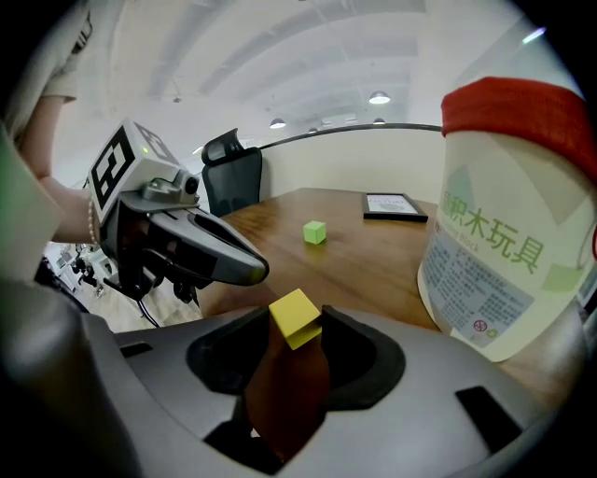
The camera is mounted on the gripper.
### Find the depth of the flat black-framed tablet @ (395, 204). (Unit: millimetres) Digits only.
340

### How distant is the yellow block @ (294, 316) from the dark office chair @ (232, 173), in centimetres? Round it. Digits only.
93

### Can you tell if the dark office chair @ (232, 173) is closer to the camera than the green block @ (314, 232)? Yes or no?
no

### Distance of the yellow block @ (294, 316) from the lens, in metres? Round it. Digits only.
0.10

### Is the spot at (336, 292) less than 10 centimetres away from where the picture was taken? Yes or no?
no

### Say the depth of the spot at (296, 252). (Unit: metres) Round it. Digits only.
0.24

